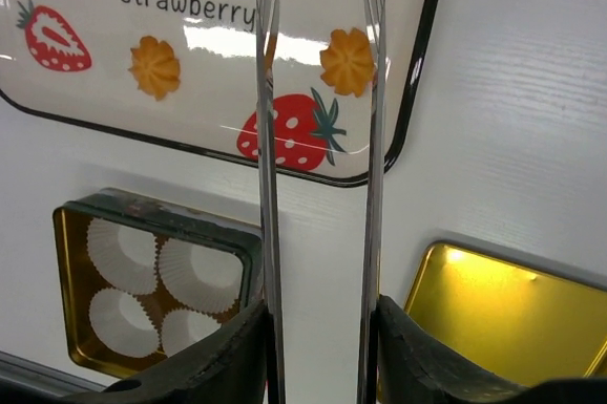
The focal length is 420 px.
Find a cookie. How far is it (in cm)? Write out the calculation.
Position in the image: (348, 61)
Edge pixels: (322, 64), (373, 61)
Apparent span = sqrt((373 - 322)**2 + (64 - 61)**2) = 51 px
Actual span ~ 3.7 cm
Depth = focal length * actual span / apparent span = 420 * 3.7 / 51 = 30.5 cm
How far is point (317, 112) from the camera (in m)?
0.310
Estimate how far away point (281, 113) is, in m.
0.317
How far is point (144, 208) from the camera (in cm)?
35.1
